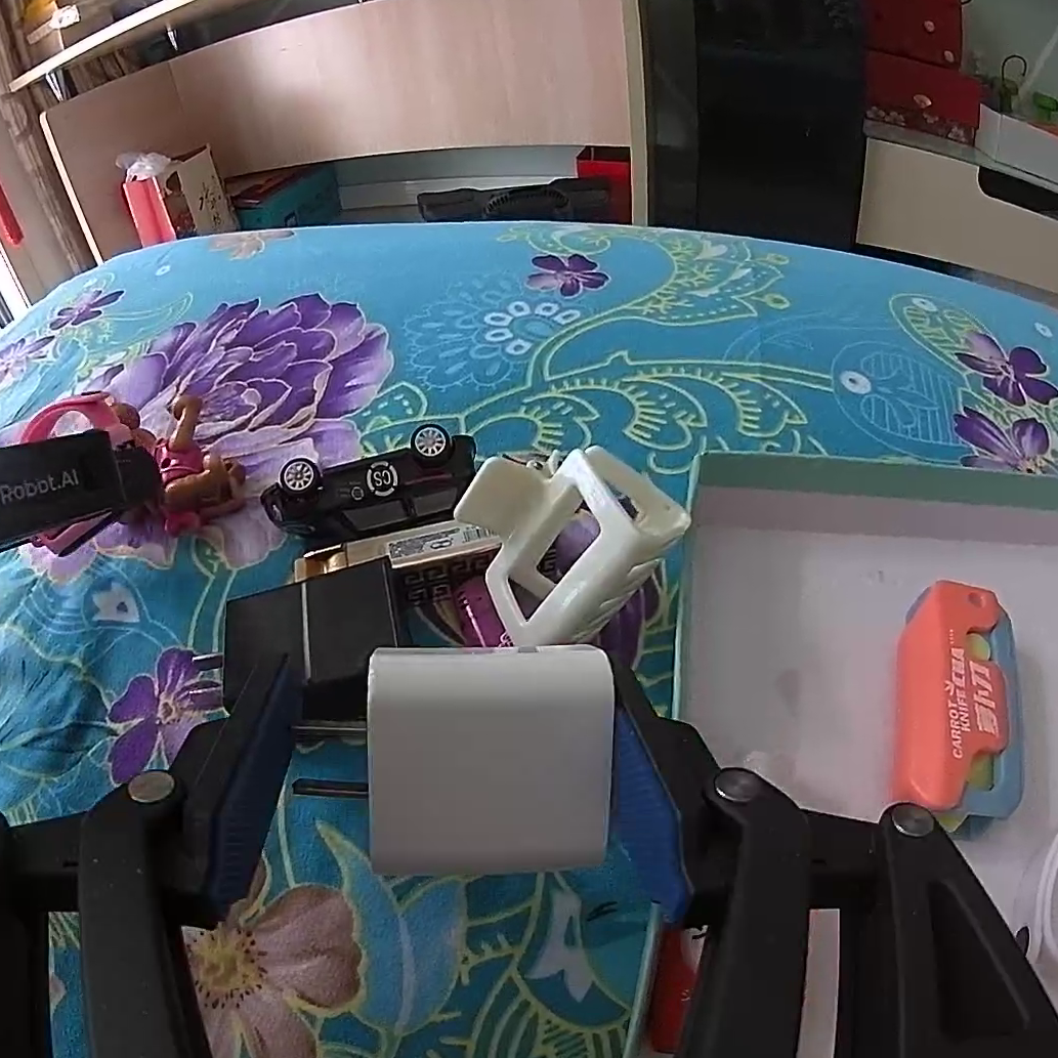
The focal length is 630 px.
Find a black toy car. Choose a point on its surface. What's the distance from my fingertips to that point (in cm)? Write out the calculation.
Where the fingertips would meet: at (441, 677), depth ≈ 12.9 cm
Black toy car: at (408, 487), depth ≈ 19.9 cm
Forward = object depth − fingertip depth = 19.9 − 12.9 = 7.0 cm
Right of the fingertips ≈ -1.0 cm
Down from the fingertips ≈ -4.2 cm
Total distance = √(forward² + right² + down²) = √(7.0² + (-1.0)² + (-4.2)²) = 8.2 cm
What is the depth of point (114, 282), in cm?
44.8
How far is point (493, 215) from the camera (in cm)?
97.3
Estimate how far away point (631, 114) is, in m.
0.745
